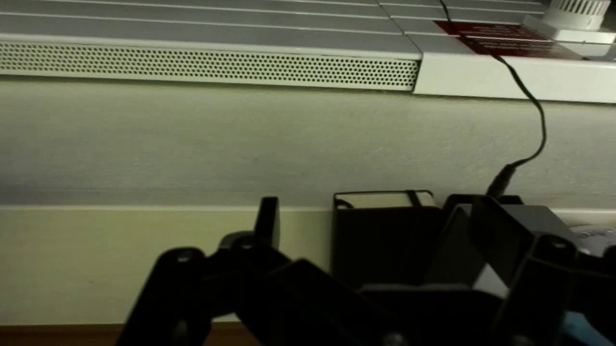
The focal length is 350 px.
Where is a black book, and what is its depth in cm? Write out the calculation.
Pixel: (382, 240)
Opposite edges: (331, 240), (437, 237)
Apparent size = √((437 − 331)² + (240 − 237)²) = 106 px
Real size ≈ 7.5 cm
Distance from the camera = focal length × real size ÷ apparent size = 350 × 7.5 ÷ 106 = 24.8 cm
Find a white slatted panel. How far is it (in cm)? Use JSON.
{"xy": [192, 29], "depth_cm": 38.1}
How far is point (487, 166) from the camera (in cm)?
29.6
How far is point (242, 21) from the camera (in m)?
0.420
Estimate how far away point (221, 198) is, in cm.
24.3
